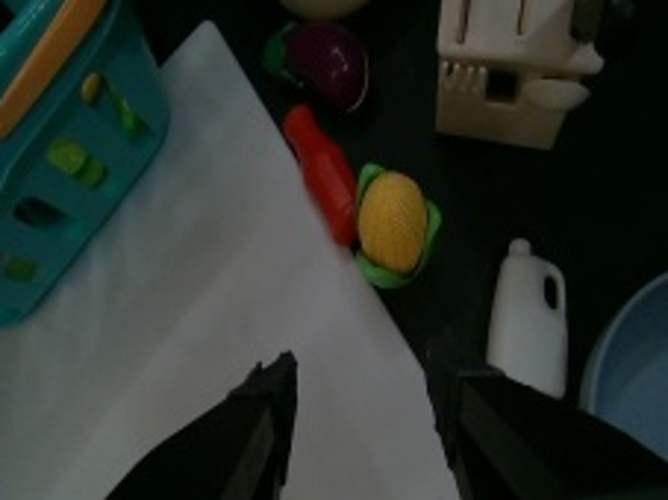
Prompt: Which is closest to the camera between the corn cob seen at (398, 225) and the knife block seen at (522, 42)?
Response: knife block

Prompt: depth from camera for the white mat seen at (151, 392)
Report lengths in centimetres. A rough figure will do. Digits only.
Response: 28

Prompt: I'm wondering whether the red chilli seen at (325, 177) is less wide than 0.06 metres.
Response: yes

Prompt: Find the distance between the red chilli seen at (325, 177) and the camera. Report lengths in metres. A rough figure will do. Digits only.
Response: 0.25

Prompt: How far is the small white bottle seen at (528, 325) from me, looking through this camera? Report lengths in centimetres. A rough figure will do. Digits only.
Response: 22

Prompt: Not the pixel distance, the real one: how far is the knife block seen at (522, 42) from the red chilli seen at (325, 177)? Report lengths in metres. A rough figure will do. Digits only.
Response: 0.11

